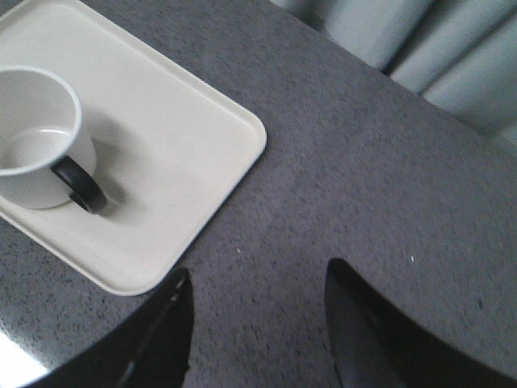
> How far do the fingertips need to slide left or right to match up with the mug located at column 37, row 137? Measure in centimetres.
21.2 to the left
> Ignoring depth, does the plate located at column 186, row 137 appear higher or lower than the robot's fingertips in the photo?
higher
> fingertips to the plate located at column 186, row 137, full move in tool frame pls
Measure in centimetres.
7.6 to the left; 2.6 down; 29.7 forward
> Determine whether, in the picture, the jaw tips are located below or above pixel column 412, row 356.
above
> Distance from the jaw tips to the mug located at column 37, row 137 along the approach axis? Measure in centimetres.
27.1
